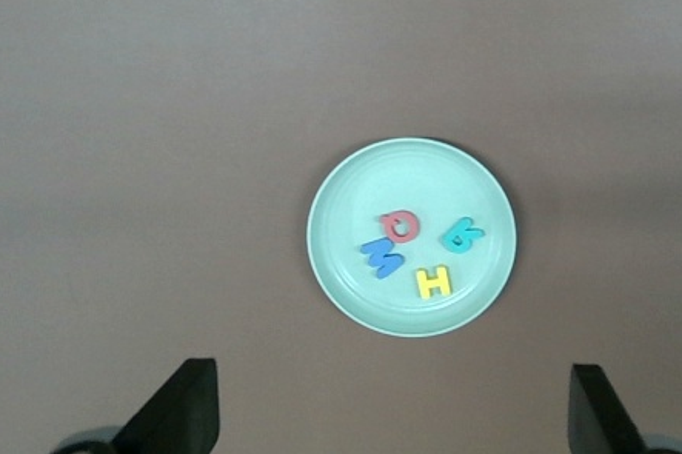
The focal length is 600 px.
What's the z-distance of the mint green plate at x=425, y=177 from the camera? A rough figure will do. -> 23 in
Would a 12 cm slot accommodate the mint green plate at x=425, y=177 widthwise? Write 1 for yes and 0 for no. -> 0
